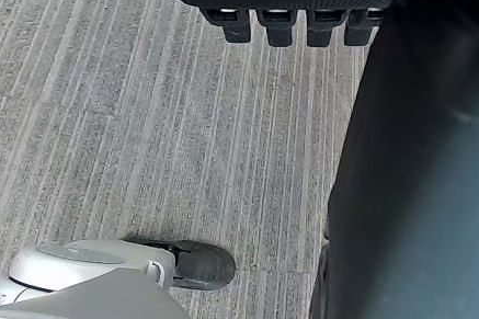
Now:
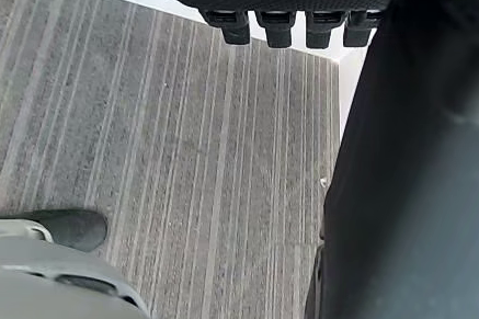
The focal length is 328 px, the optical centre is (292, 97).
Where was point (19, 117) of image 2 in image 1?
[165, 42]
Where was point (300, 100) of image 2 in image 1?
hidden
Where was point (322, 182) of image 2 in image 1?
hidden
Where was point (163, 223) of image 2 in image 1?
[269, 135]
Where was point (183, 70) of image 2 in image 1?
hidden
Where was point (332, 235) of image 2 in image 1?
on the gripper
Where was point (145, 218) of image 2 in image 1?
[255, 130]
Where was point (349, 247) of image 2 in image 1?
on the gripper
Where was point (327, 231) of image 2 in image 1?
on the gripper
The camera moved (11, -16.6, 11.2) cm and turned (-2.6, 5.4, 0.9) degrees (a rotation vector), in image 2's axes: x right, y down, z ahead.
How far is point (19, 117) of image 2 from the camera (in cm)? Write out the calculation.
Match in image 1: (165, 42)
Lens distortion: small
Without the rotation = (165, 42) rotated by (2.6, -5.4, -0.9) degrees = (126, 26)
Disparity in x = 126 - 19 = 107 px
Pixels from centre = 126 - 292 = -166 px
Depth = (focal length * move right - pixels from centre * move ahead) / disparity = (328 * 11 - (-166) * 11.2) / 107 = (3608 - (-1859.2)) / 107 = 5467.2 / 107 = 51.1 cm
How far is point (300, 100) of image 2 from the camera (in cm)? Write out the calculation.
Match in image 1: hidden, so can't triangulate
Depth ~ 76.5 cm
